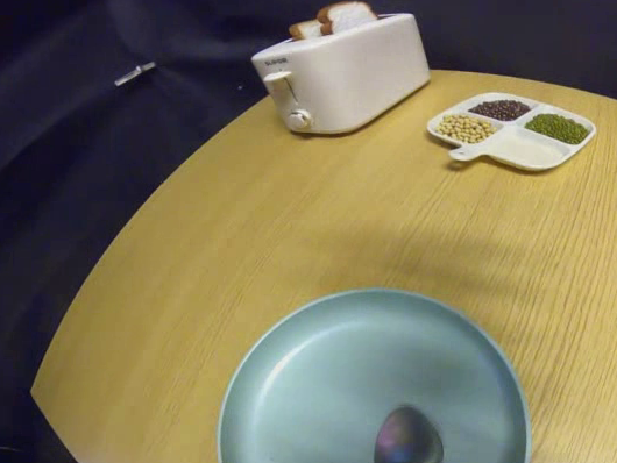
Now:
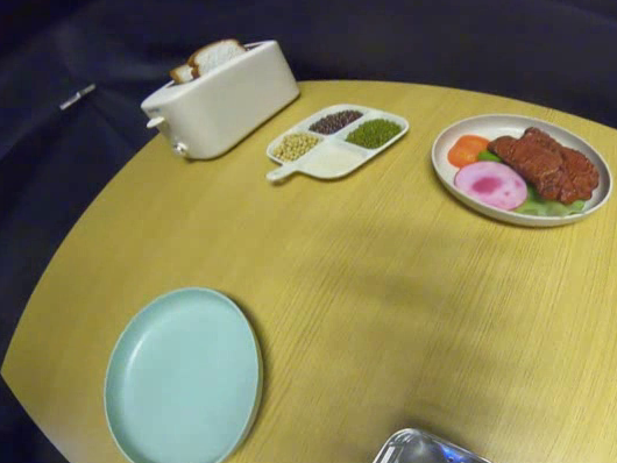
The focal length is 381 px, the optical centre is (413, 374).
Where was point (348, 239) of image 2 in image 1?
[585, 243]
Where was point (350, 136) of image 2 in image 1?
[532, 127]
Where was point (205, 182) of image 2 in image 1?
[336, 161]
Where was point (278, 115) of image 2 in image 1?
[411, 99]
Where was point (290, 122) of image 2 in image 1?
[438, 105]
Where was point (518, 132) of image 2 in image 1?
out of view
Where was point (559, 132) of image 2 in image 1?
out of view
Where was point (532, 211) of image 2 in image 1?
out of view
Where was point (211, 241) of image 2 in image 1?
[374, 229]
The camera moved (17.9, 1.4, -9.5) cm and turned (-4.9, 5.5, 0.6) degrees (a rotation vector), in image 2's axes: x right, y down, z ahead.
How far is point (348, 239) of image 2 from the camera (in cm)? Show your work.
In image 1: (585, 243)
Lens distortion: too large to triangulate
Depth ≈ 36.7 cm
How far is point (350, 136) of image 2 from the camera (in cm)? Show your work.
In image 1: (532, 127)
Lens distortion: too large to triangulate
Depth ≈ 39.7 cm
